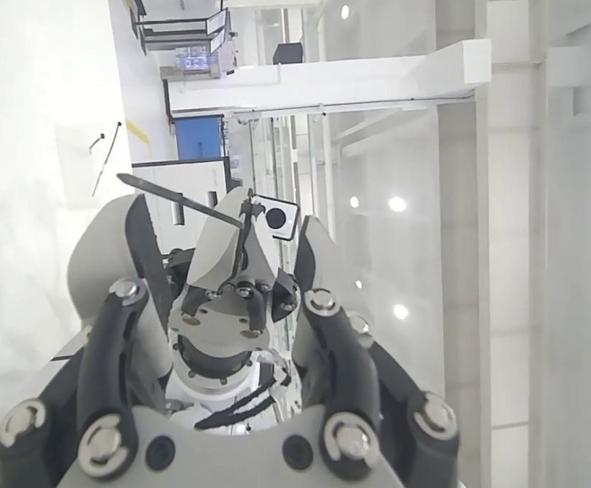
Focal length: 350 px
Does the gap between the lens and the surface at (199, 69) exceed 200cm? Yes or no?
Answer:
yes
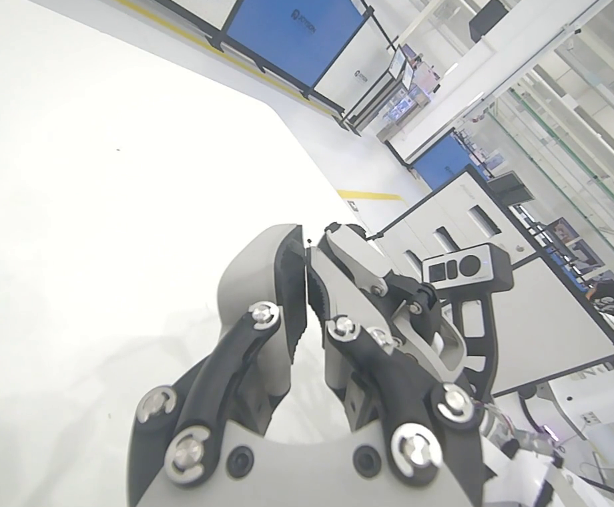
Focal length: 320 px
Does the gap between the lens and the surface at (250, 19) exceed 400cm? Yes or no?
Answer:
no
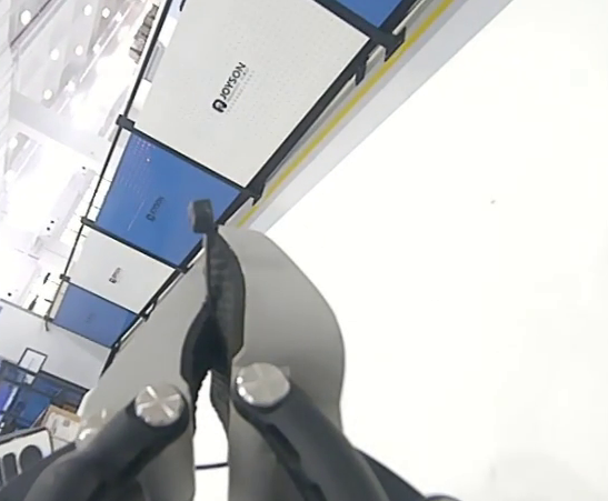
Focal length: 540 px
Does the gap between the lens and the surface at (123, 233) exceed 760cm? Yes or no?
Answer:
no
